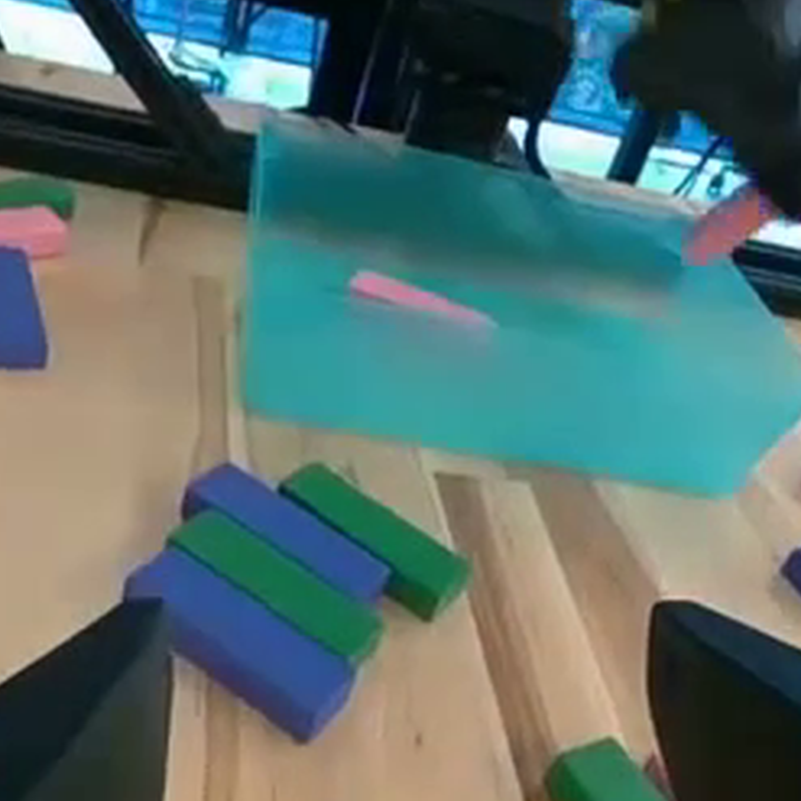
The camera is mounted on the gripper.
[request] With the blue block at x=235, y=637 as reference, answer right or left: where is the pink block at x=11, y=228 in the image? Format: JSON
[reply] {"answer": "left"}
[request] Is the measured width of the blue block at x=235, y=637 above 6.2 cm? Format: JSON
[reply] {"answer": false}
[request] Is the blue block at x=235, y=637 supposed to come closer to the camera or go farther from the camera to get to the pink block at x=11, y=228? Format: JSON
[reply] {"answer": "farther"}
